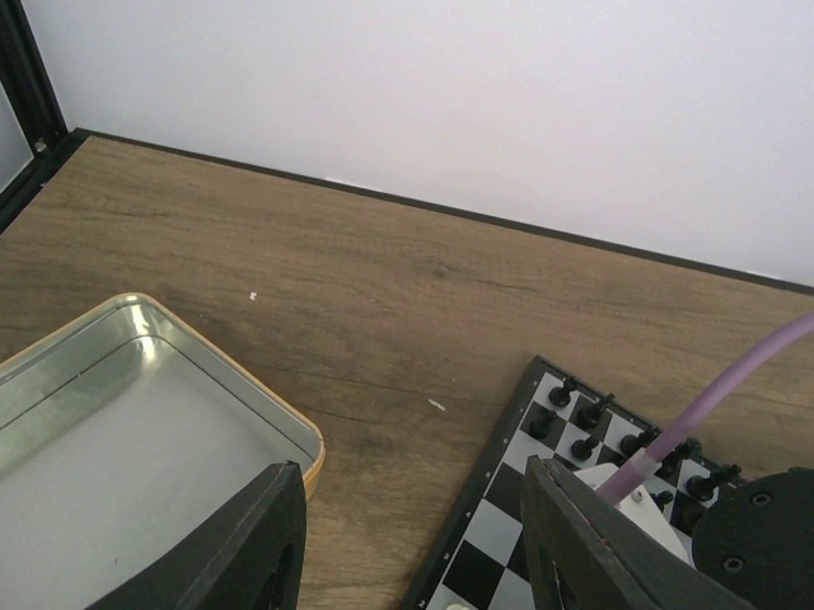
From fingertips to the chessboard at pixel (473,568), what's the distance, in millimeters? Leave out the unit. 258
